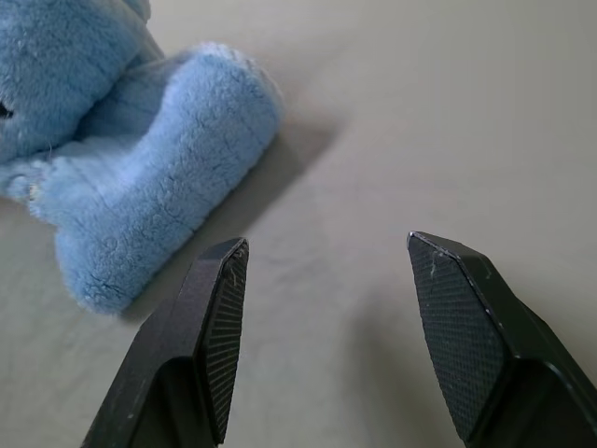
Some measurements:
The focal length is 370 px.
Checking: how far is the towel near (159,224) from my camera right now, in mm? Number only. 139
Which is closer: point (417,238), point (125,294)? point (417,238)
Estimate the distance between the camera and point (243,73). In mm, please. Number only. 140
Does the camera see point (495,385) at a greater distance than point (249,151)? Reply YES or NO. NO
Could you check if point (138,108) is closer to the camera than 90 millimetres? Reply YES or NO. NO
what is distance of point (312,423) to the camera
In mm, please. Number only. 100
What is the Euclidean distance between point (138,108) and the towel near (159,224), in mm? Number only. 63
Quick check: how far is point (125,294) from point (417,238), in mm? Number only. 107
